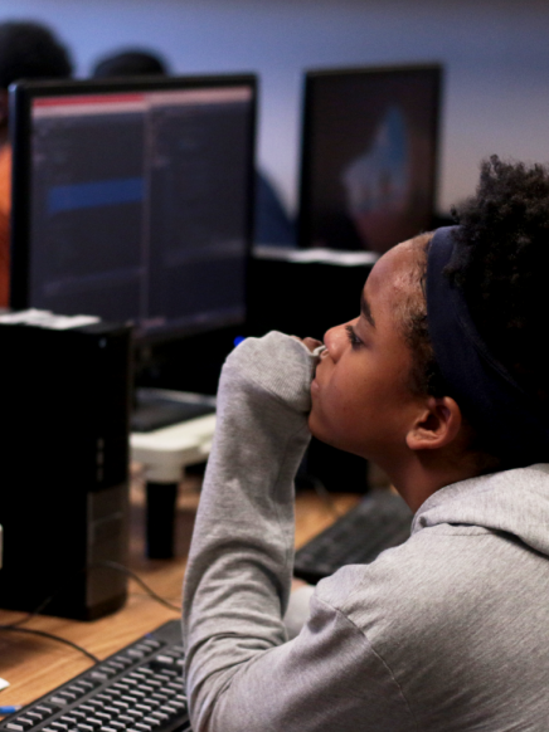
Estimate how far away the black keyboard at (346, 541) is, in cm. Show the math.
Endpoints: (294, 574), (407, 506)
Actual size: about 13.5 cm
Size in the image = sqrt((407 - 294)^2 + (574 - 506)^2) = 132 px
Focal length: about 2750 px
Distance from the camera = focal length * actual size / size in the image = 2750 * 13.5 / 132 = 281.2 cm
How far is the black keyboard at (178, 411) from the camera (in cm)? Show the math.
Endpoints: (132, 410), (215, 410)
Actual size: about 8.8 cm
Size in the image = 215 - 132 = 83 px
Distance from the camera = focal length * actual size / size in the image = 2750 * 8.8 / 83 = 291.6 cm
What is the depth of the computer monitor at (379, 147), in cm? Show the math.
Endpoints: (369, 67), (370, 251)
Actual size: about 22.6 cm
Size in the image = sqrt((370 - 369)^2 + (251 - 67)^2) = 184 px
Distance from the camera = focal length * actual size / size in the image = 2750 * 22.6 / 184 = 337.8 cm
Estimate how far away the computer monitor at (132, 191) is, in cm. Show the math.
Endpoints: (146, 78), (146, 337)
Actual size: about 27.0 cm
Size in the image = 337 - 78 = 259 px
Distance from the camera = focal length * actual size / size in the image = 2750 * 27.0 / 259 = 286.7 cm
